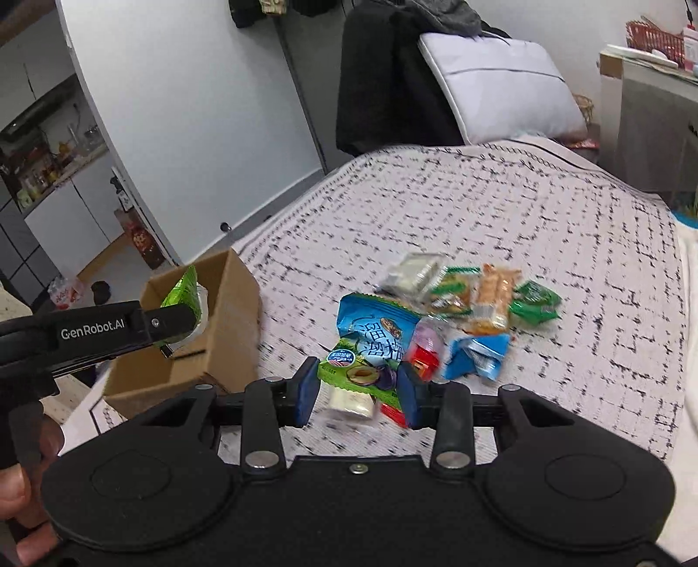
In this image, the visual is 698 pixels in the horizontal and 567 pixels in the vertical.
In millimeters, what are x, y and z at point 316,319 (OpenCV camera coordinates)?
(-50, 39, 391)

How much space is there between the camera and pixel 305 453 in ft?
0.88

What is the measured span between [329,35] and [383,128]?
0.88 meters

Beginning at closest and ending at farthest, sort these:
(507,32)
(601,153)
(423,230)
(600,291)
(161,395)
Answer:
(161,395)
(600,291)
(423,230)
(601,153)
(507,32)

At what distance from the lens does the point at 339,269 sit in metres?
0.44

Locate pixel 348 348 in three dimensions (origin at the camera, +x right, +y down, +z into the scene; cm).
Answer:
(-0.4, 2.7, 14.1)

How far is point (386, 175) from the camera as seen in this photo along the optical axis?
0.59m

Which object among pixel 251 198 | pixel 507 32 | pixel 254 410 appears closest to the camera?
pixel 254 410

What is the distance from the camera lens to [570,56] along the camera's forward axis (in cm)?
57.6

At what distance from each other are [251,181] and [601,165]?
1427 millimetres

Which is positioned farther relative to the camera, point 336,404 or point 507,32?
point 507,32

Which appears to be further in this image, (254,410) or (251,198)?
(251,198)

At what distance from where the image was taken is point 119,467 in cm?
4.3

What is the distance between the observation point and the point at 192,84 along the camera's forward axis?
105.9cm

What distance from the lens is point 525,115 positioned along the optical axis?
0.54 meters

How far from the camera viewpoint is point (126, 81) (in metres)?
0.85

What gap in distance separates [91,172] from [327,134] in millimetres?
1754

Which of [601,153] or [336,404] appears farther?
[601,153]

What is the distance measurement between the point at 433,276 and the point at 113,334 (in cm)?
30.1

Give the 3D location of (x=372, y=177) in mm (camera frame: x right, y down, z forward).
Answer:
(28, -209, 599)

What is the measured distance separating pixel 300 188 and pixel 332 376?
1659mm

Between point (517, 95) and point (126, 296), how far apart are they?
192.7 centimetres

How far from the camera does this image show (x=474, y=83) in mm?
525
